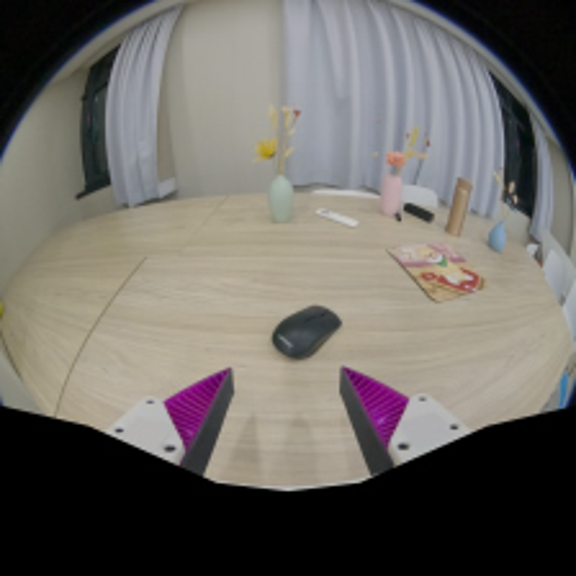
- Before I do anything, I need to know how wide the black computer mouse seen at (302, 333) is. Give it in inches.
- approximately 2.2 in
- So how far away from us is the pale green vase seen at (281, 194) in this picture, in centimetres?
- approximately 55.6 cm
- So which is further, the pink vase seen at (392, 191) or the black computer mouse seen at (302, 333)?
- the pink vase
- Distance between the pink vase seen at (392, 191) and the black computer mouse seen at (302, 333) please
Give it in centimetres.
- approximately 60.5 cm
